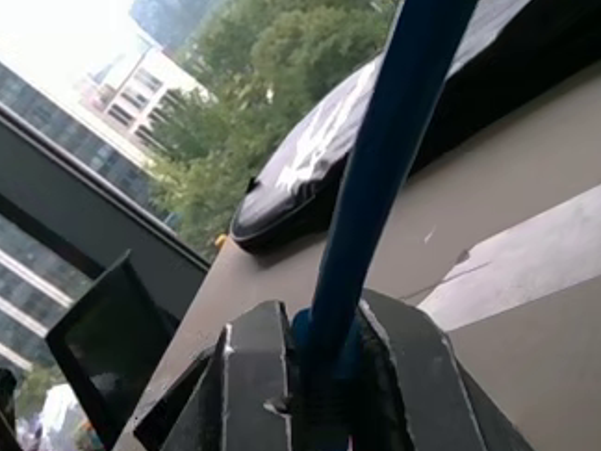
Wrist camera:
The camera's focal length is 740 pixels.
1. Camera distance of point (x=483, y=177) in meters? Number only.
0.434
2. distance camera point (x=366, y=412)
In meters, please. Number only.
0.079
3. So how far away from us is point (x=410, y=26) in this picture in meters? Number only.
0.066
